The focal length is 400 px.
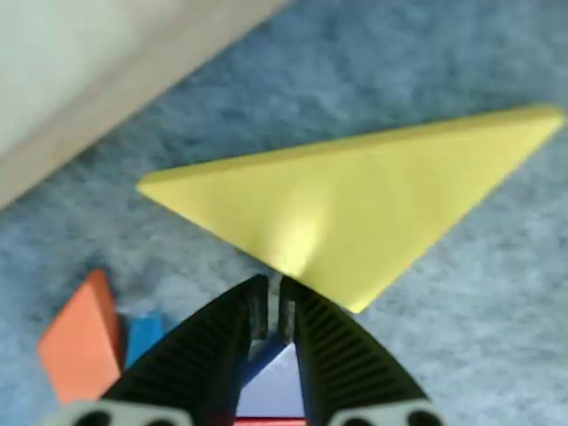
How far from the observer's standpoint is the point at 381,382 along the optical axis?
84 mm

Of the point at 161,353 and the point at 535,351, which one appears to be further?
the point at 535,351

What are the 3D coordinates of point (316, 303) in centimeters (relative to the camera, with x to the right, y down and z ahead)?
(0.6, 2.5, 11.0)

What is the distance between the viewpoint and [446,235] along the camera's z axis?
10.5 centimetres

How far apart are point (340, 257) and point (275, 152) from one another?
0.107 ft

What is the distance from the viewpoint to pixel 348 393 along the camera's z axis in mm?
82

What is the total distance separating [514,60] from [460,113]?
0.047 ft

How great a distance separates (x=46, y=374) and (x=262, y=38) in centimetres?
15.1

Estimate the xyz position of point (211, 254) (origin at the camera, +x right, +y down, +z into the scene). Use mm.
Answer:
(-24, 12, 117)

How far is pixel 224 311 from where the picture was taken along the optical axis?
0.103 meters

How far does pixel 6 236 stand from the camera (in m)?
0.122

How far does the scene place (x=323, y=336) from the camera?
0.097 m

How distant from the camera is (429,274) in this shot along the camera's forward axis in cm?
11.2

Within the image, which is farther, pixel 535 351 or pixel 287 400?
pixel 287 400

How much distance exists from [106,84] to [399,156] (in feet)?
0.218

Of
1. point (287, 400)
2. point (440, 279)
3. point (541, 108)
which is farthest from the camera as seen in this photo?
point (287, 400)

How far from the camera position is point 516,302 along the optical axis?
0.113m

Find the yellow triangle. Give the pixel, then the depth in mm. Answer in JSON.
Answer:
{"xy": [355, 204], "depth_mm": 96}
